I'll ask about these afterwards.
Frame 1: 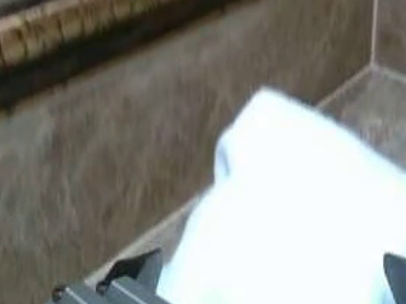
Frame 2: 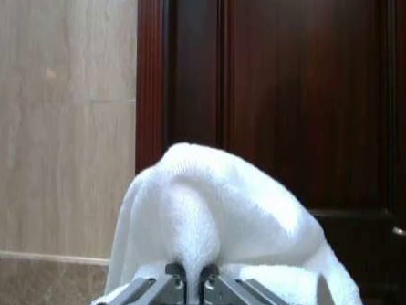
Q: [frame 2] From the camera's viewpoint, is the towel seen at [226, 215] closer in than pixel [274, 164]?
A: yes
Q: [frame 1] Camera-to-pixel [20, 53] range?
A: around 11.2 inches
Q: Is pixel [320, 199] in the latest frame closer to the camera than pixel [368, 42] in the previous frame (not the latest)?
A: no
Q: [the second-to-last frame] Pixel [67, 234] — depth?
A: around 13.7 inches
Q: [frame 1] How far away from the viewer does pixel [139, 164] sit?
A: around 14.7 inches
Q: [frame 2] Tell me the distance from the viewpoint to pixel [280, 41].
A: around 31.8 inches
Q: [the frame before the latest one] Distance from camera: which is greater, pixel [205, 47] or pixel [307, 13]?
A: pixel [307, 13]
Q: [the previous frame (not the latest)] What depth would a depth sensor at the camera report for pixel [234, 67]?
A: around 16.3 inches
